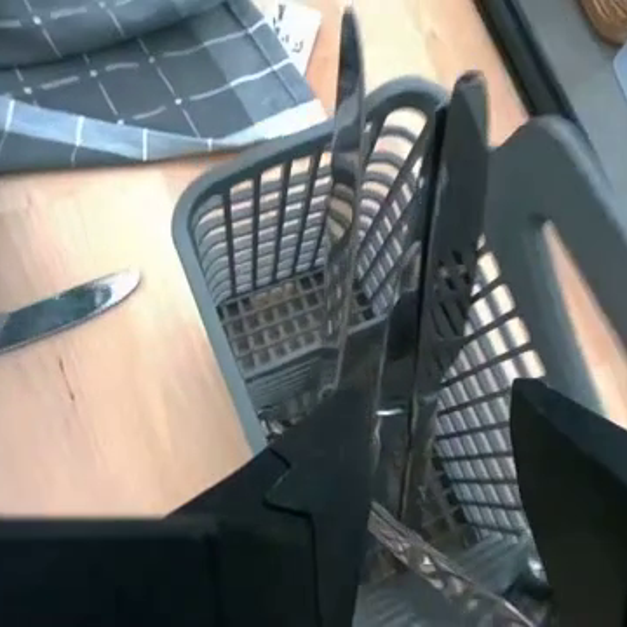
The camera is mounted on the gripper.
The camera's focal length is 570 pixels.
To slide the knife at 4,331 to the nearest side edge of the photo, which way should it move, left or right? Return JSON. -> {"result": "left"}
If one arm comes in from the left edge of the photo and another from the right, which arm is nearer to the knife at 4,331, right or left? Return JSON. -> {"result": "left"}
